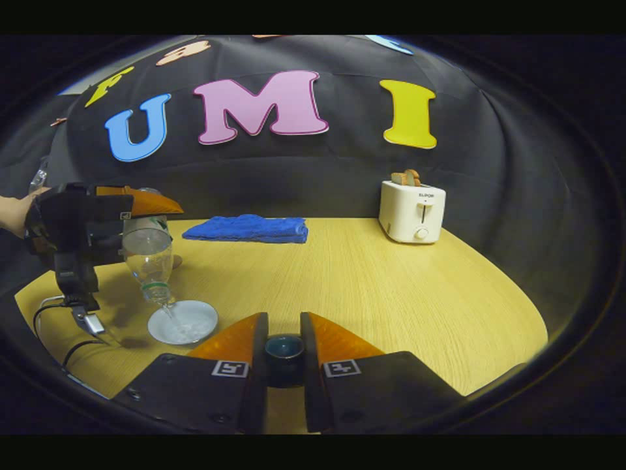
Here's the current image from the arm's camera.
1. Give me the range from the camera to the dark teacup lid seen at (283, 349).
I'd estimate 0.098 m.
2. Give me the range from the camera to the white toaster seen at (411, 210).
I'd estimate 0.444 m.
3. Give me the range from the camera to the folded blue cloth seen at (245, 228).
I'd estimate 0.536 m.
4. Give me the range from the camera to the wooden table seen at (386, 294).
I'd estimate 0.304 m.
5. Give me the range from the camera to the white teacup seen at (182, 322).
I'd estimate 0.191 m.
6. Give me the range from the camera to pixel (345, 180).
I'd estimate 0.604 m.
